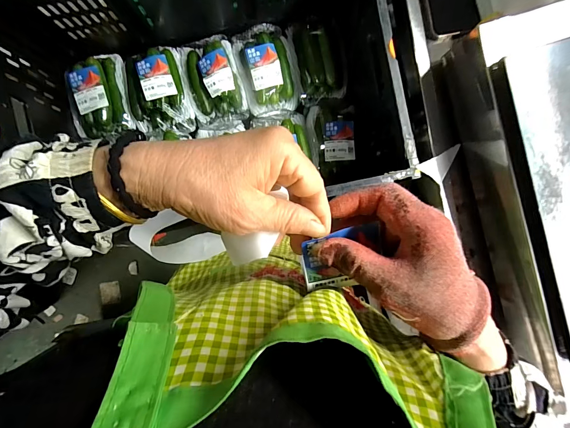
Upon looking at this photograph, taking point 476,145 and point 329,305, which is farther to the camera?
point 476,145

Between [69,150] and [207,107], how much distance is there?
0.48 m

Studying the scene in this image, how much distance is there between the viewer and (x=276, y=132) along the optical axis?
18.5 cm

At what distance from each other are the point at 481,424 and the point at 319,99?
600 mm

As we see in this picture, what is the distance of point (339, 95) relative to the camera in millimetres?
650

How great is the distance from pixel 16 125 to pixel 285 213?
1.644ft

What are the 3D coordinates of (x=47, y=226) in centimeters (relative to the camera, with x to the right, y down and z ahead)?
(-13.9, 0.7, 18.0)

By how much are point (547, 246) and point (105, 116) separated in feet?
2.43

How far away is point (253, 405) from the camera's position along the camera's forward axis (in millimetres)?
150

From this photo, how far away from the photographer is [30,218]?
0.17m

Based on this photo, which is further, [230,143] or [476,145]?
[476,145]

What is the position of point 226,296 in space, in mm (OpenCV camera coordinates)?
(-40, 57, 211)

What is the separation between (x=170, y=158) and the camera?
0.592ft

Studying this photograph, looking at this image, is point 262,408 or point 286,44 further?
point 286,44

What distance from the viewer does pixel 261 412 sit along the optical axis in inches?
5.88

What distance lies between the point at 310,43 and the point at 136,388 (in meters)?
0.64

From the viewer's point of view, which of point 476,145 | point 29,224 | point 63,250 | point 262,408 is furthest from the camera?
point 476,145

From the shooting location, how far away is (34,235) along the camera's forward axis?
7.05 inches

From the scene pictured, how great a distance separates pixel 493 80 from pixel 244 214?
37.9 centimetres

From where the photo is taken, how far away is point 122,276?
1242 mm

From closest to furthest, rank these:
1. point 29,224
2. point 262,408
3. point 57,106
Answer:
point 262,408 → point 29,224 → point 57,106

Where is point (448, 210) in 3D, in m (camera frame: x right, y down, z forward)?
(0.245, -0.005, 0.459)

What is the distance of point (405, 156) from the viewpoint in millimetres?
471
